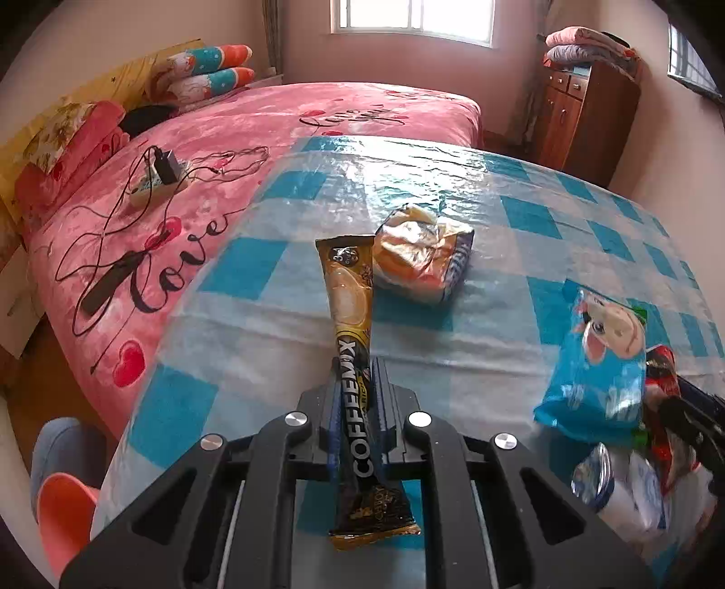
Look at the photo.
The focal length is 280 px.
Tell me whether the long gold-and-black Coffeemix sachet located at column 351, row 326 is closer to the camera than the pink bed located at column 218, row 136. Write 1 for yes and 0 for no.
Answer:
1
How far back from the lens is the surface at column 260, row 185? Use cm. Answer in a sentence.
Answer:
From the lens, the surface at column 260, row 185 is about 25.9 cm away.
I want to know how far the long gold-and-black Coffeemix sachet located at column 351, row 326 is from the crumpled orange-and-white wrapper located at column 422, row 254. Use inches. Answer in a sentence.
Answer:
The distance separating the long gold-and-black Coffeemix sachet located at column 351, row 326 and the crumpled orange-and-white wrapper located at column 422, row 254 is roughly 2.7 in.
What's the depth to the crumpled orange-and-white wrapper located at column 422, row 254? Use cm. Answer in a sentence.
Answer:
The camera sees the crumpled orange-and-white wrapper located at column 422, row 254 at a depth of 16.0 cm.
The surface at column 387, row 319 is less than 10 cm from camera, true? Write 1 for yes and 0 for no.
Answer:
0
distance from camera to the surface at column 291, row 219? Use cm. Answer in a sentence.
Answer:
The camera is separated from the surface at column 291, row 219 by 21.0 cm.
